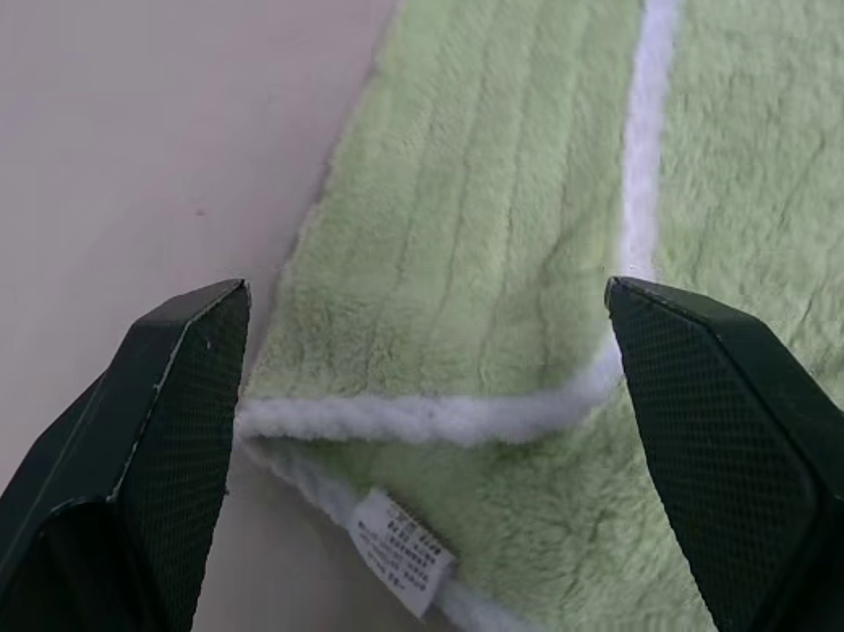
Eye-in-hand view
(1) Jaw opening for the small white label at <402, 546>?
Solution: My estimate is 1.3 cm.
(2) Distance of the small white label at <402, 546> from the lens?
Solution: Estimated at 11.7 cm.
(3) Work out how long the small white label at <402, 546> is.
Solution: About 2.0 cm.
